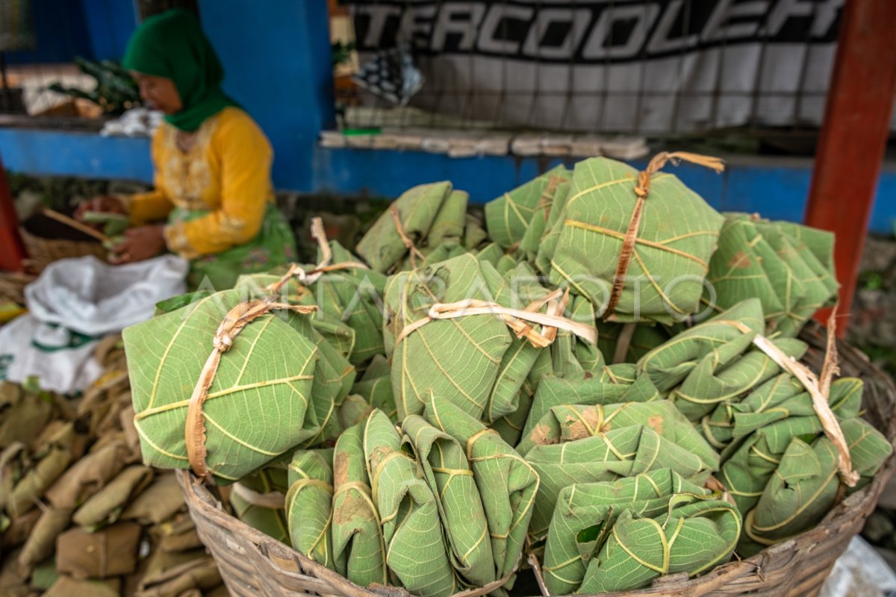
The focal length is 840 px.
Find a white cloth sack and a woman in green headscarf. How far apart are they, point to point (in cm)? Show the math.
White cloth sack: pixel (104, 292), depth: about 226.9 cm
Woman in green headscarf: pixel (200, 165), depth: about 223.8 cm
Offset in the image plane: about 43.3 cm
Depth offset = 226.9 - 223.8 = 3.1 cm
Straight-line distance = sqrt(offset in the image plane^2 + depth offset^2) = sqrt(43.3^2 + 3.1^2) = 43.4 cm
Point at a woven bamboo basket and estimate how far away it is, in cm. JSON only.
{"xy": [54, 245], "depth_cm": 234.6}
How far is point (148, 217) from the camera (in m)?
2.47
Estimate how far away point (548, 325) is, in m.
1.10
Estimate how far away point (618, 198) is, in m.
1.20
